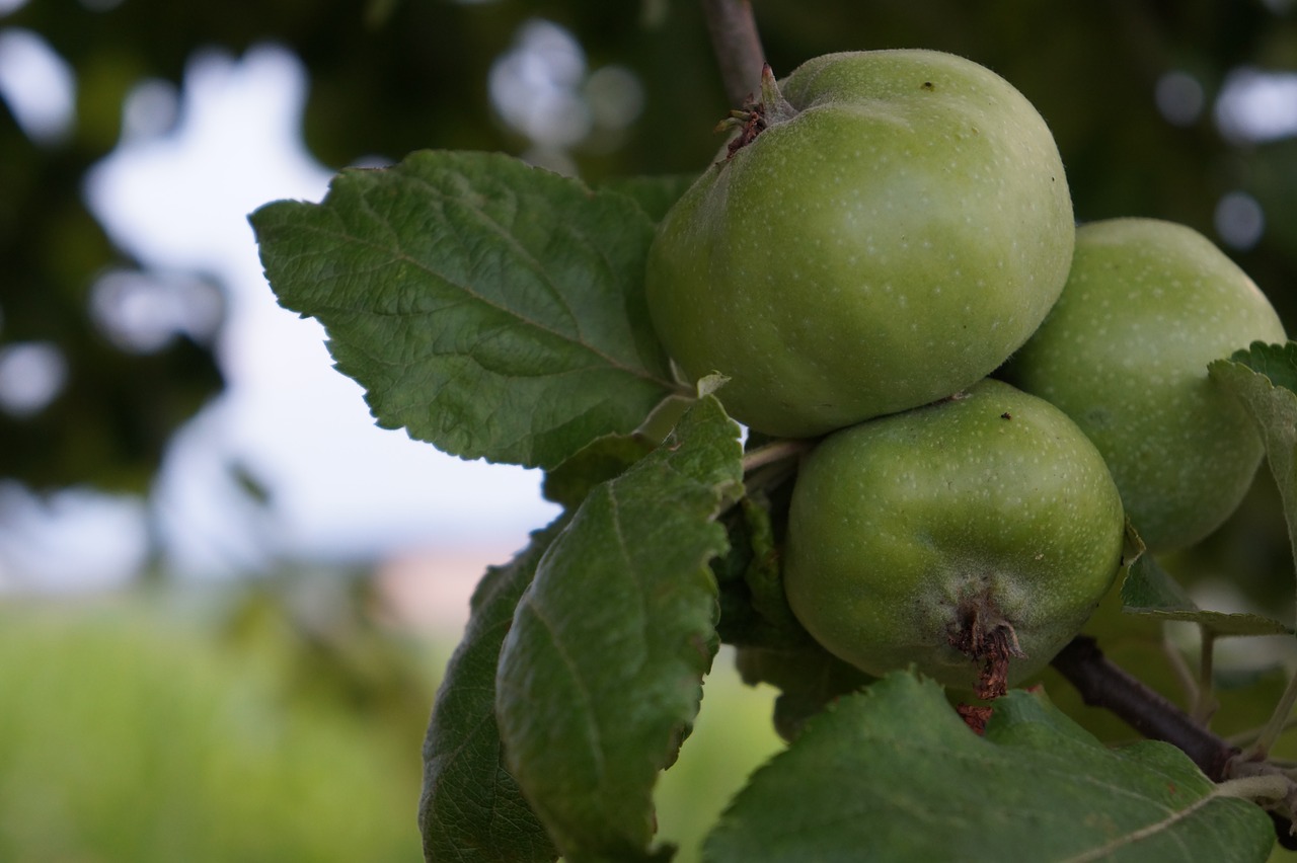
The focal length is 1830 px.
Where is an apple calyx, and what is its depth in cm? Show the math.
Pixel: (986, 643)
Opposite edges: (971, 594), (1001, 695)
Apparent size = sqrt((1001 - 971)**2 + (695 - 594)**2) = 105 px
Physical size ~ 1.5 cm
Distance = focal length * physical size / apparent size = 1830 * 1.5 / 105 = 26.1 cm
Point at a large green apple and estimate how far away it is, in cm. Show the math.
Pixel: (865, 241)
Opposite edges: (679, 362), (1045, 125)
Apparent size = sqrt((1045 - 679)**2 + (362 - 125)**2) = 436 px
Physical size ~ 6.2 cm
Distance = focal length * physical size / apparent size = 1830 * 6.2 / 436 = 26.0 cm
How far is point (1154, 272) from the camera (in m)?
0.283
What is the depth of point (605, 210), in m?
0.301
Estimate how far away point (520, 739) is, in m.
0.226
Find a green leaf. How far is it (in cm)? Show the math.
Pixel: (476, 300)
Opposite edges: (254, 214), (675, 385)
Apparent size = sqrt((675 - 254)**2 + (385 - 214)**2) = 454 px
Physical size ~ 7.2 cm
Distance = focal length * physical size / apparent size = 1830 * 7.2 / 454 = 29.0 cm
